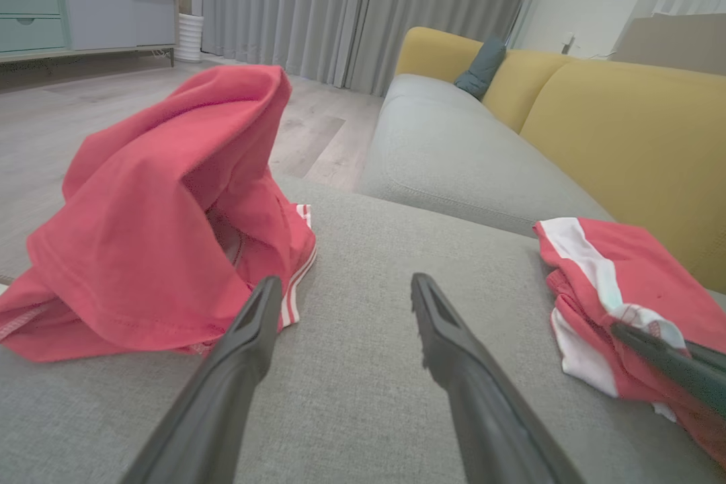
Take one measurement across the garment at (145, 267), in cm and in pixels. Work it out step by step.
Real size ≈ 13.4 cm
Endpoints: (121, 121), (159, 350)
Size in the image = √((159 − 121)² + (350 − 121)²) = 232 px
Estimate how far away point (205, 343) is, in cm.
18.5
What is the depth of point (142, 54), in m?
2.727
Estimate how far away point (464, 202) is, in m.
0.617
